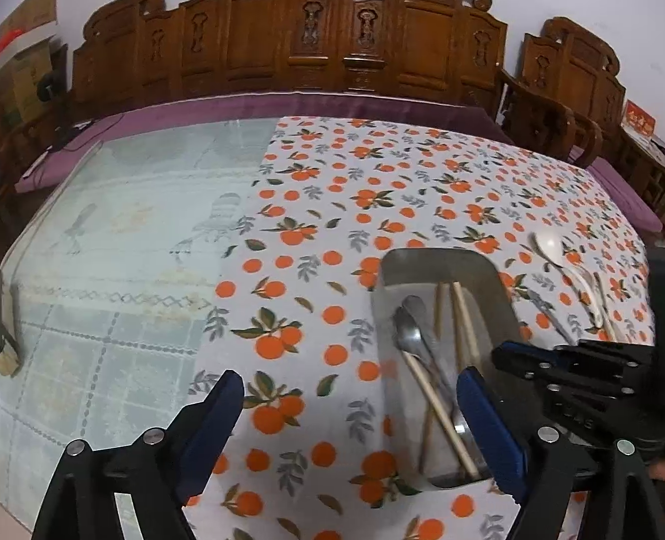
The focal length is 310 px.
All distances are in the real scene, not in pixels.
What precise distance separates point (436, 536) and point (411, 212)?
0.376 metres

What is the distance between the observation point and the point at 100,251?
350 mm

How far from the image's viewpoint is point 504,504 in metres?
0.171

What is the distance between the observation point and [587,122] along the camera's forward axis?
631 mm

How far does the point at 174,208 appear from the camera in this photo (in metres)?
0.406

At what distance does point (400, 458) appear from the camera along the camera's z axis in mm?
204

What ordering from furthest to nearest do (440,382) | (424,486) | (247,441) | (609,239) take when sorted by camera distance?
(609,239) > (440,382) > (247,441) > (424,486)

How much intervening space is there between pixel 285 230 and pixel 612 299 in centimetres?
49.5

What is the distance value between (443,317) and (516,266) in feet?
0.493

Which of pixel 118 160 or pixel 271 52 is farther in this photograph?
pixel 271 52

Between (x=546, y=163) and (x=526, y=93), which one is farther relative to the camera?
(x=526, y=93)

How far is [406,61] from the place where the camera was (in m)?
1.013

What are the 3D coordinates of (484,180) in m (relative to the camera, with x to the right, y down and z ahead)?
(0.267, -0.164, 0.484)

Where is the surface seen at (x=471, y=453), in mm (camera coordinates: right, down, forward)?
(115, 154, 205)

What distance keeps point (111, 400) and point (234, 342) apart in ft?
0.486

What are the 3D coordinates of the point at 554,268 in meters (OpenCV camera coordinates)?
(0.312, -0.007, 0.353)

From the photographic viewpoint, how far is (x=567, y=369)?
15.8cm

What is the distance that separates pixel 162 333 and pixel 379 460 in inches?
9.45

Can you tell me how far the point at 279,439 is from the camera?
0.706 feet

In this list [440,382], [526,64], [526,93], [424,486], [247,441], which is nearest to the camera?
[424,486]

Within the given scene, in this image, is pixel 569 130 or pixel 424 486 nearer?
pixel 424 486

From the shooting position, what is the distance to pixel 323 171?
462mm

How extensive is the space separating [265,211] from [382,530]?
1.231 feet
